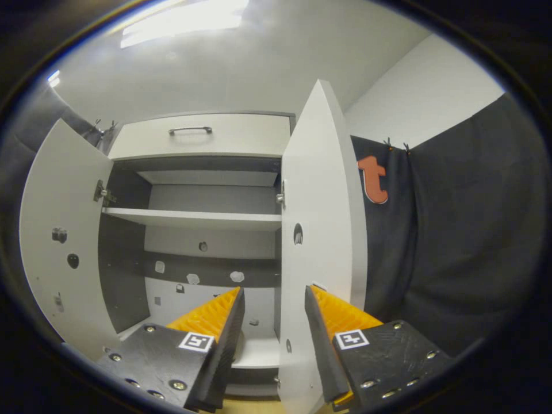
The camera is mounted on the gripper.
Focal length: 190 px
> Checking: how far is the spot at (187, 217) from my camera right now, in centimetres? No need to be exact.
36 centimetres.
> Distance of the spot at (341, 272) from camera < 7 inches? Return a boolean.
True
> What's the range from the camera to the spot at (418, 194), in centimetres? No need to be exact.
78 centimetres.
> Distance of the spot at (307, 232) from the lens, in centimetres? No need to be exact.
21 centimetres.
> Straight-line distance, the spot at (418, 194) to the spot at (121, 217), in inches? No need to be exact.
50 inches.
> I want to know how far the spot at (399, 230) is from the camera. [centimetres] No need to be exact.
71 centimetres.
